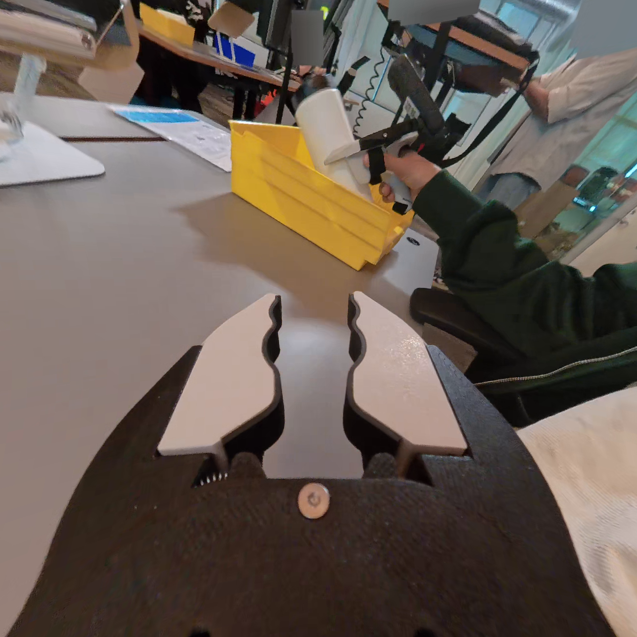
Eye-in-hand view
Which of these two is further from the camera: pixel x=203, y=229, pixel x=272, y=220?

As for pixel x=203, y=229 and pixel x=272, y=220, the farther away is pixel x=272, y=220.

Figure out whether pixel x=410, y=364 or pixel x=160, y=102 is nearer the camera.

The nearer to the camera, of pixel x=160, y=102 and pixel x=410, y=364, is pixel x=410, y=364.

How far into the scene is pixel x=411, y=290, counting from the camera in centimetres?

In this image, the depth of pixel x=411, y=290 is roughly 44.6 cm.

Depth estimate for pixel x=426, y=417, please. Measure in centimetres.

In this image, the depth of pixel x=426, y=417 is roughly 6.9 cm.

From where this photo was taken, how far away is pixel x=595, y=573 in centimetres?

The camera is separated from pixel x=595, y=573 by 15.4 cm.

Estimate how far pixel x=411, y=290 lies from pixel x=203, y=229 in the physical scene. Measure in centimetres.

In the real scene, pixel x=203, y=229 and pixel x=411, y=290 are separated by 33.0 cm, point to point.

